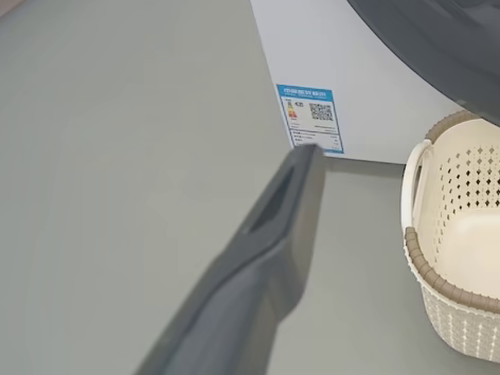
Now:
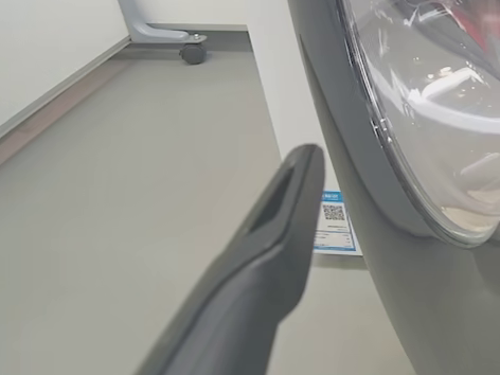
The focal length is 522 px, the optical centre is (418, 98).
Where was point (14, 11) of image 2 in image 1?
out of view
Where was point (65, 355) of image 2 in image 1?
[33, 246]
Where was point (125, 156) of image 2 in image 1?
[98, 41]
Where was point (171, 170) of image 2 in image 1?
[147, 57]
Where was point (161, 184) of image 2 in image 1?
[137, 73]
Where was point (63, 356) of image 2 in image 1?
[31, 247]
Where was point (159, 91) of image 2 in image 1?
out of view
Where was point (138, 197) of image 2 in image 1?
[111, 85]
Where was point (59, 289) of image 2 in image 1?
[27, 178]
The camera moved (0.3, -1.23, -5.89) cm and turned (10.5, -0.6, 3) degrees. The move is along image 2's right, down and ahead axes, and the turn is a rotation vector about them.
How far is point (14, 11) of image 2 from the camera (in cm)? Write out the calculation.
In image 1: out of view, so can't triangulate
Depth by eye ≈ 86.1 cm
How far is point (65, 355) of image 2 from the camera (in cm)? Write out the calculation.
In image 1: (33, 246)
Lens distortion: too large to triangulate
Depth by eye ≈ 54.2 cm
